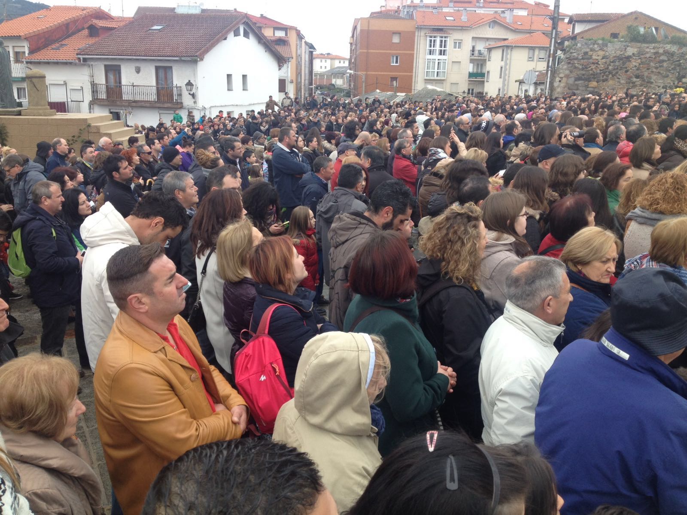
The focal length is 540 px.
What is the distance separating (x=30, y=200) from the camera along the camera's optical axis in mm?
6676

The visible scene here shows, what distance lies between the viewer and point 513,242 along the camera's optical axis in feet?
12.2

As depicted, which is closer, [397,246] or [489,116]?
[397,246]

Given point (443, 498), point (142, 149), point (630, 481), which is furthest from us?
point (142, 149)

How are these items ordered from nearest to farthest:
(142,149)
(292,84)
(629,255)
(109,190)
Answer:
(629,255), (109,190), (142,149), (292,84)

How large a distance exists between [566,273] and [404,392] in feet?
3.34

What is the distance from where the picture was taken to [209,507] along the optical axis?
1.16m

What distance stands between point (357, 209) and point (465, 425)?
8.28ft

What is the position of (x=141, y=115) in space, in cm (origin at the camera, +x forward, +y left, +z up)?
(3453, 1288, 908)

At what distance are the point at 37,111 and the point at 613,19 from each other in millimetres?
43763

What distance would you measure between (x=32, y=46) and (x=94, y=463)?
45399mm

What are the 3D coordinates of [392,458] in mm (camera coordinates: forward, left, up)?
(1390, -126, -517)

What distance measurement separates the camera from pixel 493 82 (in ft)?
200

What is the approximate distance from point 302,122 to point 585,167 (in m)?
14.5

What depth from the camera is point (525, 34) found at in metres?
62.2

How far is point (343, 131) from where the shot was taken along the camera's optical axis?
1413 cm

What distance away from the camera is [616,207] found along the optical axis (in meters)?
4.83

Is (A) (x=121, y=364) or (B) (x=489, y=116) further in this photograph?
(B) (x=489, y=116)

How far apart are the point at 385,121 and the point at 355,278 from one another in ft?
43.6

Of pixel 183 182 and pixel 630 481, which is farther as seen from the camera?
pixel 183 182

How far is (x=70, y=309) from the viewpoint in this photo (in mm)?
5988

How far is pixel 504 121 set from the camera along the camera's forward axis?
1338cm

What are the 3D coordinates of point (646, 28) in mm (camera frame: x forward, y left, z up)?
(35531, -19875, 15029)
